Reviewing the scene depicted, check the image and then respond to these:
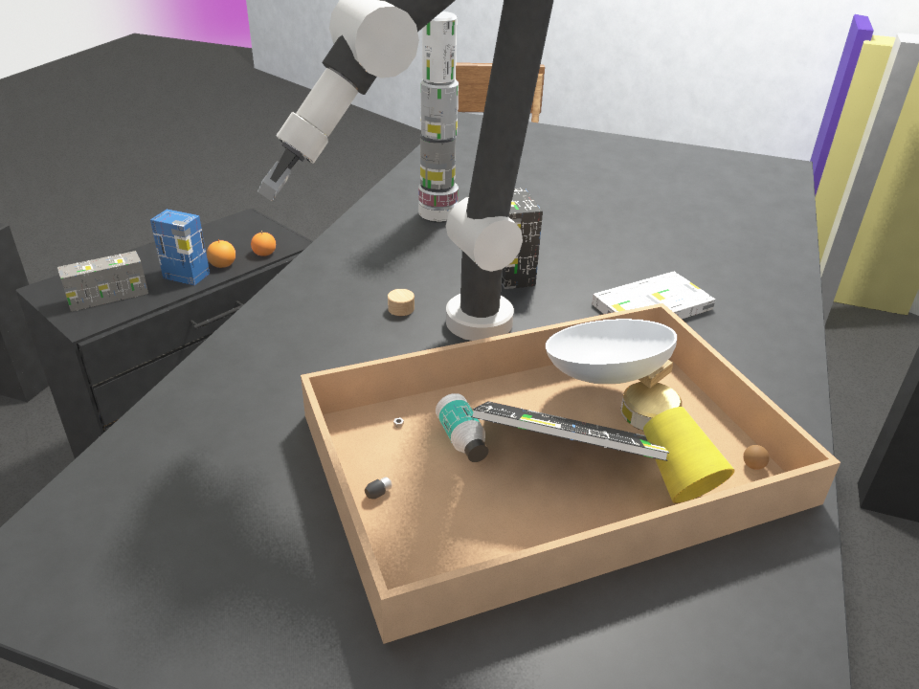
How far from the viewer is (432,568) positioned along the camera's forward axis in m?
0.916

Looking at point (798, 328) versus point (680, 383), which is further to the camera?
point (798, 328)

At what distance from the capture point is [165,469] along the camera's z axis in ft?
3.419

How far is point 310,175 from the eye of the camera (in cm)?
407.5

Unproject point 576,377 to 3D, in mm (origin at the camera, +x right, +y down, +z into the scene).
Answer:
(164, 46, 1087)

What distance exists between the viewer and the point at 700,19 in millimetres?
3230

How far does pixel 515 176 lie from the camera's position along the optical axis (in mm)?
1185

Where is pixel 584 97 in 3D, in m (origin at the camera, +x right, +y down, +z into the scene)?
(0.606, -1.201, 3.777)

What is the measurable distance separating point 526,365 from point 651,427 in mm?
277

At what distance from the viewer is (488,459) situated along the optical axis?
1070mm

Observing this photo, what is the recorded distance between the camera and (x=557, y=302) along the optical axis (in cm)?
141.6

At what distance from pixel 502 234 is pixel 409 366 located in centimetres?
25.4

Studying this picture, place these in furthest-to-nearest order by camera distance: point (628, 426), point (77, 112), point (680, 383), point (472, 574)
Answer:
point (77, 112) → point (680, 383) → point (628, 426) → point (472, 574)

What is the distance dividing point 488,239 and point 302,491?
1.546 ft

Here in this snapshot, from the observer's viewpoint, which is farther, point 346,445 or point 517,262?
point 517,262

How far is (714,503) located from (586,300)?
1.875 feet

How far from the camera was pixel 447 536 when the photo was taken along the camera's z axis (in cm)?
95.7
